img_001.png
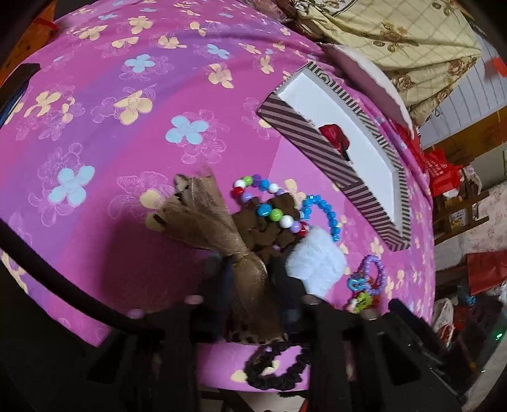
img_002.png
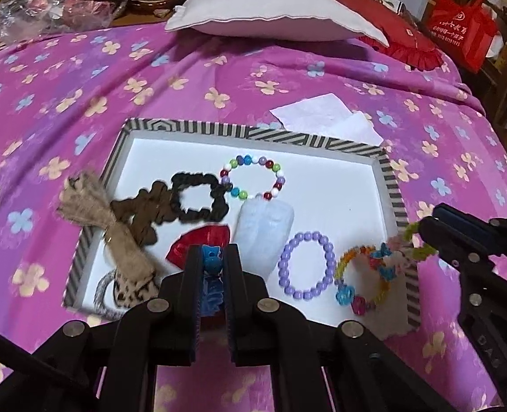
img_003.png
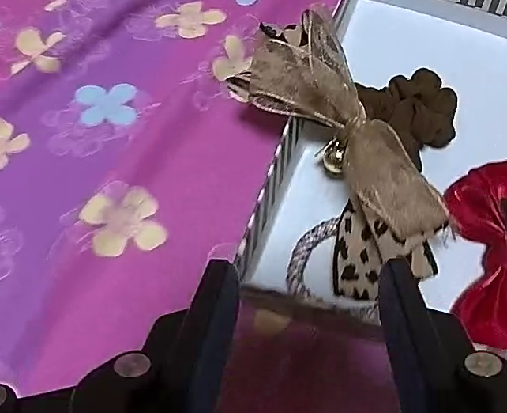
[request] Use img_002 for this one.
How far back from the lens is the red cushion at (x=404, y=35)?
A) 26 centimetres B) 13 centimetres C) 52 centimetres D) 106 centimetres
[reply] C)
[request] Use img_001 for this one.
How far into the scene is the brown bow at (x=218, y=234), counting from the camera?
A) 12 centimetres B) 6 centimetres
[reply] A)
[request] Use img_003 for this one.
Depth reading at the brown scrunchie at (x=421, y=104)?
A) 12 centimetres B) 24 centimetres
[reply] B)
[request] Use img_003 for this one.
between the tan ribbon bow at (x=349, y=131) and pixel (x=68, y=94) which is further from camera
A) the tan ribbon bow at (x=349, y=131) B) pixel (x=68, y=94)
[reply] B)
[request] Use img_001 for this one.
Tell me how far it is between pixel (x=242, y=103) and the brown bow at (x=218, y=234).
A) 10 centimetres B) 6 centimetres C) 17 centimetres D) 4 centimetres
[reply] C)
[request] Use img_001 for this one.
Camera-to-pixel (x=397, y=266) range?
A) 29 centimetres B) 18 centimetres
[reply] A)
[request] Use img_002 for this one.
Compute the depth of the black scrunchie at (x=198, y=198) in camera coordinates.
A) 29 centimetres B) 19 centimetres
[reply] A)
